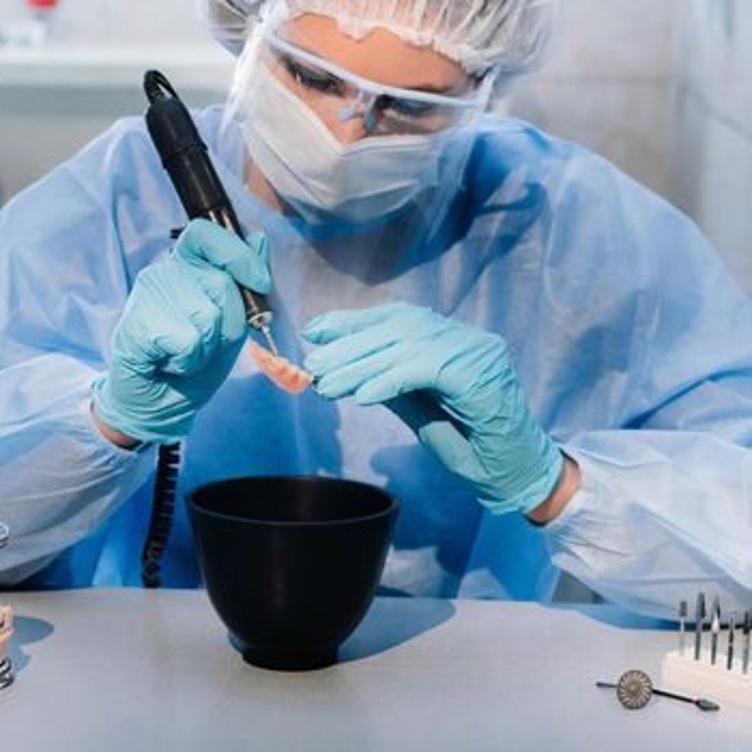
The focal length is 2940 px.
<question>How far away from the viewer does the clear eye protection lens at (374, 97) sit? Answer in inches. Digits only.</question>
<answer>71.2</answer>
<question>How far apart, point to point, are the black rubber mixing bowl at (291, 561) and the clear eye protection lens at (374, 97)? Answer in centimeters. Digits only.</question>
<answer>32.7</answer>
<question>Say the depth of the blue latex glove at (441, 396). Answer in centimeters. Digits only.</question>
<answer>171.1</answer>
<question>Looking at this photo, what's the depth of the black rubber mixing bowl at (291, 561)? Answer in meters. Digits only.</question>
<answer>1.638</answer>
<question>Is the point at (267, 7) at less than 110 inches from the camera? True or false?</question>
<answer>True</answer>
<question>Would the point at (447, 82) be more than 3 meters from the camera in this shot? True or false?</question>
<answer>False</answer>
